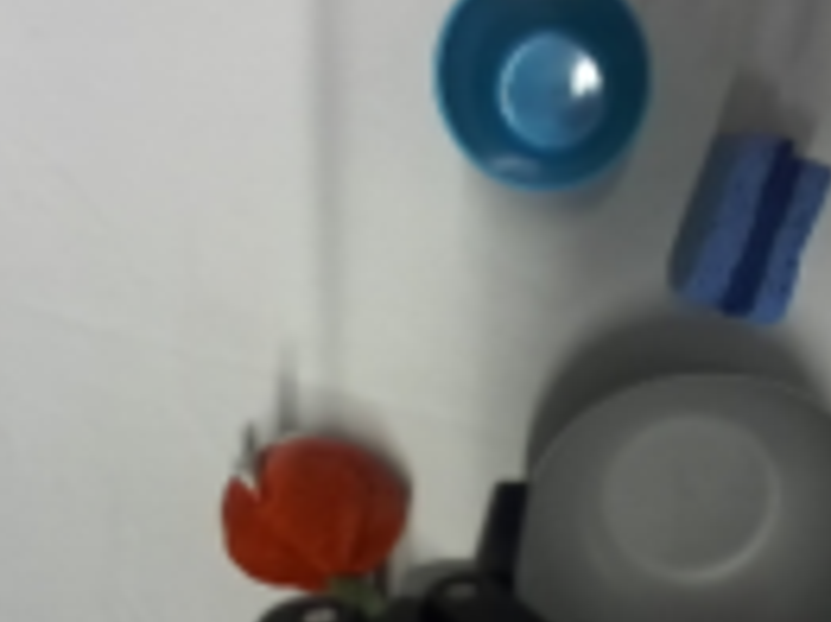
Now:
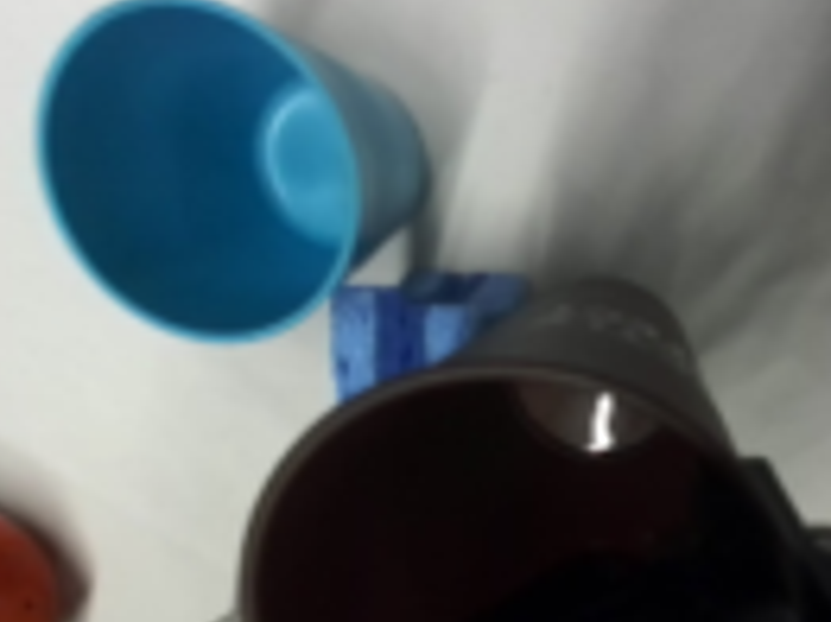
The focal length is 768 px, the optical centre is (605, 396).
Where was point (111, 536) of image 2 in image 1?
[422, 441]
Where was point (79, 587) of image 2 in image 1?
[405, 489]
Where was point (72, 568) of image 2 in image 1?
[398, 476]
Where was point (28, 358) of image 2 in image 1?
[341, 315]
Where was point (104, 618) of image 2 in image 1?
[426, 512]
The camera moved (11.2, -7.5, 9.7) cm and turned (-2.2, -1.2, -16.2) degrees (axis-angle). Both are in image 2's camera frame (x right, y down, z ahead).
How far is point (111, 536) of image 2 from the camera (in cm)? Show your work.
Match in image 1: (422, 441)
Lens distortion: small
Without the rotation = (422, 441) rotated by (2.2, 1.2, 16.2) degrees = (438, 361)
Disparity in x = 438 - 111 = 327 px
Pixels from centre = 438 - 605 = -167 px
Depth = (focal length × move right - pixels from centre × move ahead) / disparity = (768 × 11.2 - (-167) × 9.7) / 327 = (8601.6 - (-1619.9)) / 327 = 10221.5 / 327 = 31.3 cm
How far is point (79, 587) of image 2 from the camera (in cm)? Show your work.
Match in image 1: (405, 489)
Lens distortion: small
Without the rotation = (405, 489) rotated by (2.2, 1.2, 16.2) degrees = (409, 402)
Disparity in x = 409 - 79 = 330 px
Pixels from centre = 409 - 605 = -196 px
Depth = (focal length × move right - pixels from centre × move ahead) / disparity = (768 × 11.2 - (-196) × 9.7) / 330 = (8601.6 - (-1901.2)) / 330 = 10502.8 / 330 = 31.8 cm
